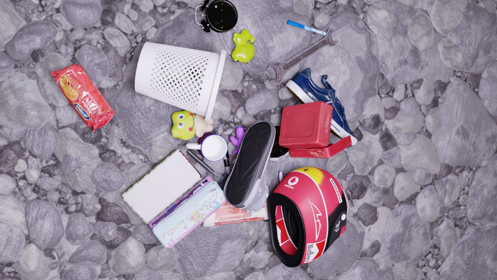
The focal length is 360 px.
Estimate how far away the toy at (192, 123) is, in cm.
100.0
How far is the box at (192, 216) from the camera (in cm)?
99.1
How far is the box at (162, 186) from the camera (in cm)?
99.9
